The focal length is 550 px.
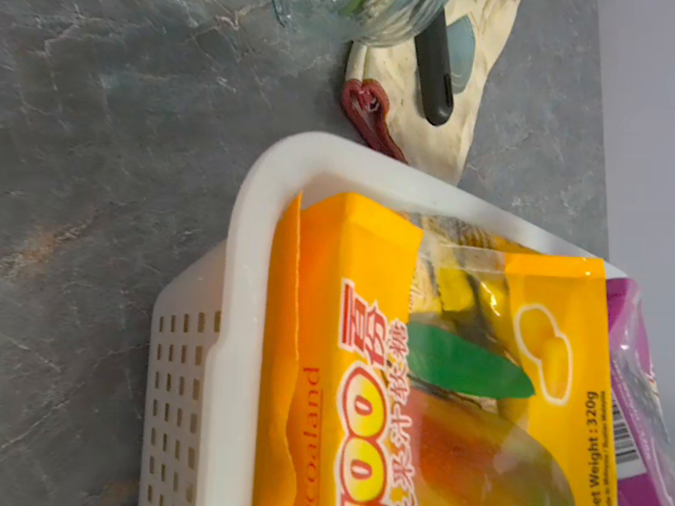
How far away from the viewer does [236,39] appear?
287 millimetres

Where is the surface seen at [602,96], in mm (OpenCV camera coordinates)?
(301, -169, 749)

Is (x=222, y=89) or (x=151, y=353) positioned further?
(x=222, y=89)

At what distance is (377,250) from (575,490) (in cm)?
10.6

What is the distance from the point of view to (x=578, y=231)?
66.1 cm

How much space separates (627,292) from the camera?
0.912ft

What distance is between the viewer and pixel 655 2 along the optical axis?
729 millimetres

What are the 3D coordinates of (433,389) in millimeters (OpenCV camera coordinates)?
(27, 38, 170)

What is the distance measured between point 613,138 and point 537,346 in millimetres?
616

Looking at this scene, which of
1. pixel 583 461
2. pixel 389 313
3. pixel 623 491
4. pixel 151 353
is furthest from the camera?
pixel 623 491

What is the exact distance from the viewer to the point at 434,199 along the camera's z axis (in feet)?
0.690

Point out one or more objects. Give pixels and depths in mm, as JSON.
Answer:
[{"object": "white basket", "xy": [228, 415], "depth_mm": 133}, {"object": "yellow-orange mango bag", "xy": [419, 456], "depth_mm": 159}]

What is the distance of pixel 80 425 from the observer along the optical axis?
0.203 meters

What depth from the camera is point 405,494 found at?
5.90 inches

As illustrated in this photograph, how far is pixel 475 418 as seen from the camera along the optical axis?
176 millimetres

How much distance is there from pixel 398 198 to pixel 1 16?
0.158 meters

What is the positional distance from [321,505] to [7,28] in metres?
0.193

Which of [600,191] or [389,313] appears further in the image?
[600,191]
